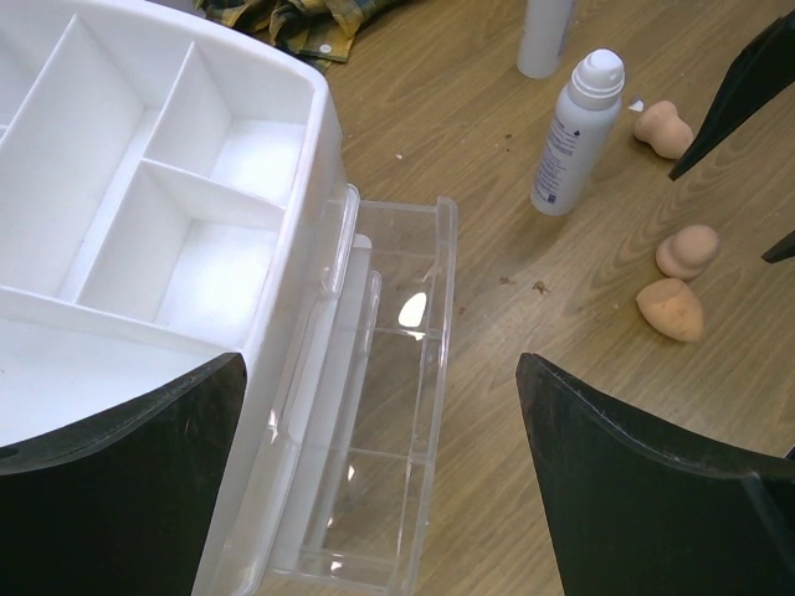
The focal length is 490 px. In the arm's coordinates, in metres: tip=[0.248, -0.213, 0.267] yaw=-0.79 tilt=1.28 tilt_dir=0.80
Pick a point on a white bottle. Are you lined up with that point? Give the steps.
White bottle: at (589, 102)
Going straight down, the gripper lands at: (417, 455)
Gap right in the image ~ 0.124 m
Gap up in the image ~ 0.208 m
Image right, in the arm's axes = (cos(yaw), sin(yaw)) = (cos(-0.79), sin(-0.79)) = (0.704, -0.710)
Image up, in the arm's axes = (-sin(yaw), cos(yaw)) = (0.710, 0.704)
Move = gap right * image right + gap up * image up = 0.124 * (0.704, -0.710) + 0.208 * (0.710, 0.704) = (0.235, 0.058) m
Target = tip + move = (0.248, -0.213) + (0.235, 0.058) = (0.483, -0.155) m
Distance to move = sqrt(0.235**2 + 0.058**2) = 0.242 m
Lined up (within 0.02 m)? 0.242 >= 0.02, so no
